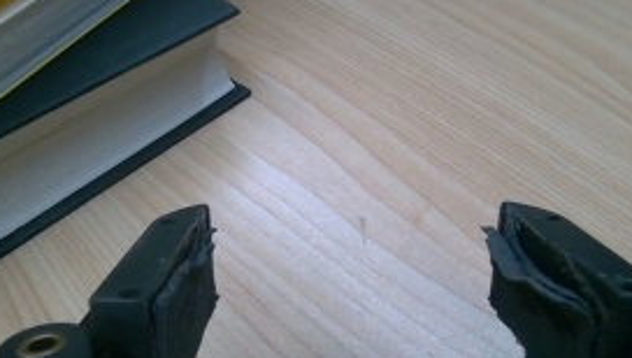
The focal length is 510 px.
Pixel (177, 149) has a depth from the camera of 17.2 cm.
The straight-line distance between pixel (15, 347) and pixel (101, 149) is 10.4 cm.
Pixel (154, 117) is at a depth of 16.6 cm.
Looking through the camera, pixel (126, 217) is about 15.5 cm away.
The camera is separated from pixel (15, 347) by 6.1 cm.
Of the two, pixel (586, 303) and pixel (115, 247), the one nearest the camera is pixel (586, 303).
